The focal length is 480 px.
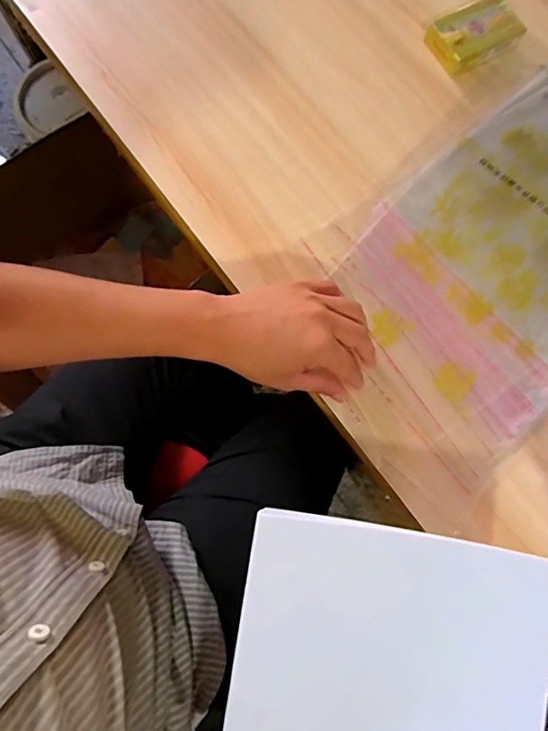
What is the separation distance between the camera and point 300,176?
1.523ft

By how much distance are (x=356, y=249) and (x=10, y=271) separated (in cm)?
28.9

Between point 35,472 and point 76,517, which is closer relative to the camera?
point 76,517

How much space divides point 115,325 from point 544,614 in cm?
34.8

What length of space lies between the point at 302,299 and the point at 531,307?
230 mm

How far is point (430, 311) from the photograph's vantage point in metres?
0.436

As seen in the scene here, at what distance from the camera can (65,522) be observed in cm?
39.4

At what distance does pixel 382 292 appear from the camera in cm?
44.1

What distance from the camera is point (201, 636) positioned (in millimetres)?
477

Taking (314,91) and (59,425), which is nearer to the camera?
(314,91)

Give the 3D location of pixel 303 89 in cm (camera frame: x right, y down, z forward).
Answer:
(3.2, -29.5, 49.5)

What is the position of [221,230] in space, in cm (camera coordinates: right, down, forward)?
(-4.9, -12.7, 44.3)

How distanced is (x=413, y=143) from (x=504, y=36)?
0.156 meters

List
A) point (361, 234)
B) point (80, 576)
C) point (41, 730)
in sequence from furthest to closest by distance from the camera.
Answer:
point (361, 234)
point (80, 576)
point (41, 730)

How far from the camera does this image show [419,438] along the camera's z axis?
1.367ft

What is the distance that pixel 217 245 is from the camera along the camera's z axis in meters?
0.436

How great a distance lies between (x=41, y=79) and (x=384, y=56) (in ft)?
3.026

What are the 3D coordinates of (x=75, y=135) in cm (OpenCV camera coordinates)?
(-35.5, -41.3, 83.8)

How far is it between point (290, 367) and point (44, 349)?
6.90 inches

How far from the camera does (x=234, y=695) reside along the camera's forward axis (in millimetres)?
327

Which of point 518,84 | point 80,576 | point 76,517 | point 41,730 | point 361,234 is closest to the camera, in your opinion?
point 41,730

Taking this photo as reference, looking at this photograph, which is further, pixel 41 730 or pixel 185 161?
pixel 185 161

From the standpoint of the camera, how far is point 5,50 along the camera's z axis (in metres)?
1.323
